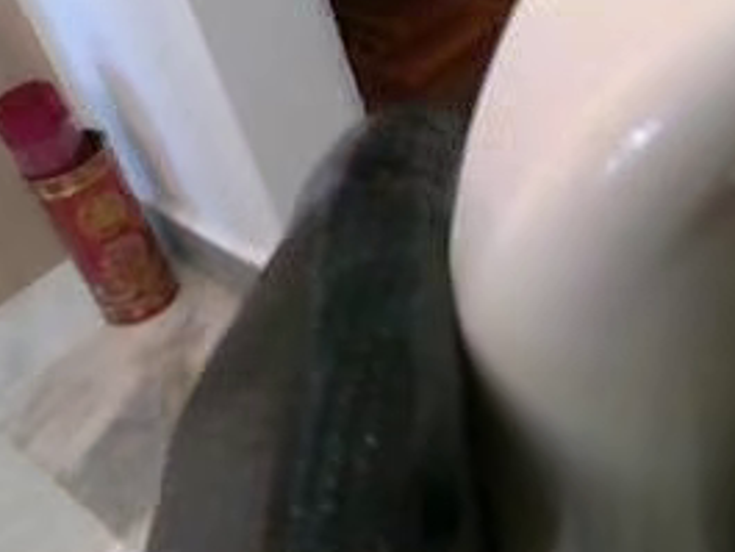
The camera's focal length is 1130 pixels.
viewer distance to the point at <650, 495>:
2.6 in
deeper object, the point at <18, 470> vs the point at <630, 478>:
the point at <18, 470>
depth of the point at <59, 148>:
48.2 in
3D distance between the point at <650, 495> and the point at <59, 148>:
48.0 in
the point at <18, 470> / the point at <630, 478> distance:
49.1 in
